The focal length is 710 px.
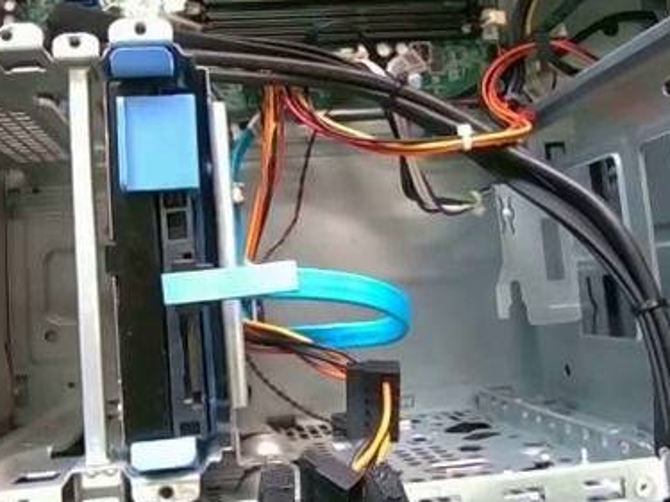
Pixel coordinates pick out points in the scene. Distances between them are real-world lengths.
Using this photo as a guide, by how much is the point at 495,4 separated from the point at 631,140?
12.9 cm

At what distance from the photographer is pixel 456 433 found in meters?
0.298

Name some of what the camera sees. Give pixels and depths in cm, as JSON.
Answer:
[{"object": "drive cage", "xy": [84, 318], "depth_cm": 18.6}]

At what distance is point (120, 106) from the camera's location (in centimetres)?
18.6

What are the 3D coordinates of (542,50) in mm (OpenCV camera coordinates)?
(93, -90, 321)

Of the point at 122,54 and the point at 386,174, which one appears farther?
the point at 386,174

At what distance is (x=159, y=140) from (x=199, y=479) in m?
0.091

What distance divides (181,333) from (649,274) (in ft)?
0.491

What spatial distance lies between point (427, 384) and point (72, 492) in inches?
8.30

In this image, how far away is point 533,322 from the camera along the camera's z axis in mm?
308

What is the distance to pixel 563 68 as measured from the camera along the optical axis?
337 mm

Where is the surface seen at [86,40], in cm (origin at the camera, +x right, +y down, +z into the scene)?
(-6.8, -5.8, 18.7)

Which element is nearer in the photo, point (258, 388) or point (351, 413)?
point (351, 413)

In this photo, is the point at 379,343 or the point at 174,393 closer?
the point at 174,393

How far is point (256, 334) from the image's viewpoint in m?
0.239

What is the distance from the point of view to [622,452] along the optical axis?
0.222 metres

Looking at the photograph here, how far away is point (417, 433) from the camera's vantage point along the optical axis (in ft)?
0.990

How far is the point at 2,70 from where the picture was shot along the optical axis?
196 mm
